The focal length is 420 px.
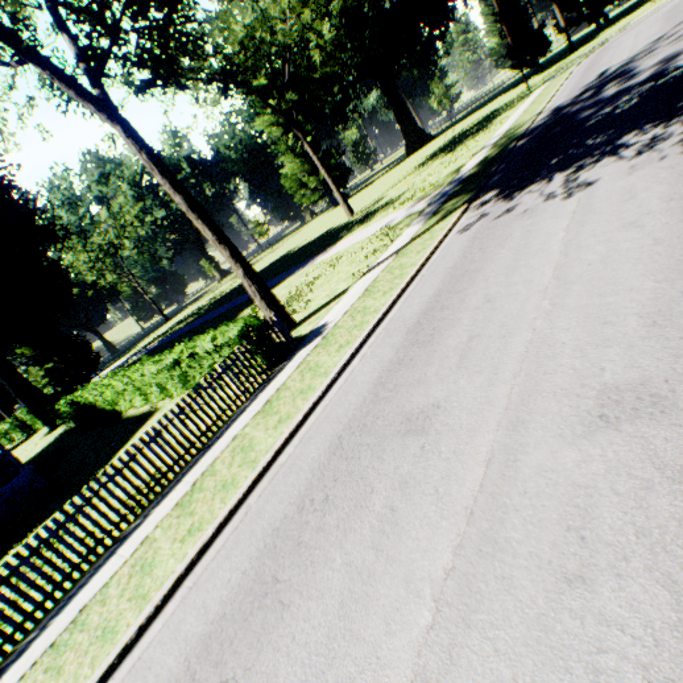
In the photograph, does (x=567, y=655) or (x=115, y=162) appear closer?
(x=567, y=655)

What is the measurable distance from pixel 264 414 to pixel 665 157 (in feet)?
34.7

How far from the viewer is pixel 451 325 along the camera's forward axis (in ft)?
27.3

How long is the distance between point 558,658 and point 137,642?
558 centimetres

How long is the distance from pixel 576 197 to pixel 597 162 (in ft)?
7.34

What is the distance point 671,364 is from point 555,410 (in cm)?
125

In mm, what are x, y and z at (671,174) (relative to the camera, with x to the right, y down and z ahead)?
(6510, -3278, 8192)

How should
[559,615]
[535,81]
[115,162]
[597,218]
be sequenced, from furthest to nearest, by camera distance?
[115,162]
[535,81]
[597,218]
[559,615]

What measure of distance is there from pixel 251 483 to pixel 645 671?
6111 millimetres

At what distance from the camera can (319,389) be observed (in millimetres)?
9211

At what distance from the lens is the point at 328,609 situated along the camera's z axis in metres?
4.34

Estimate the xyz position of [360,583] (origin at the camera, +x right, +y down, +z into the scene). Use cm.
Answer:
(20, 257, 439)

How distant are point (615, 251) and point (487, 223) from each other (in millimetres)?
6111

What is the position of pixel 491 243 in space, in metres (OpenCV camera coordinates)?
(3.94, -2.57, 11.03)

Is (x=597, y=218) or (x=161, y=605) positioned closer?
(x=161, y=605)

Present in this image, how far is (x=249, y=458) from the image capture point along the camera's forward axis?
8.36 meters

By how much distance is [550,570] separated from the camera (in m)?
3.36

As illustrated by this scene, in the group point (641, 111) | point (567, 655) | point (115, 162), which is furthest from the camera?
point (115, 162)

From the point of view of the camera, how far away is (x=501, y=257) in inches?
384

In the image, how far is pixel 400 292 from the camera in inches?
464

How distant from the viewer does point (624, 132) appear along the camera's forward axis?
12363 mm

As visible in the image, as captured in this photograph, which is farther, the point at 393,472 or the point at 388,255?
the point at 388,255

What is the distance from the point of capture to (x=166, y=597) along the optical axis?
6183 mm
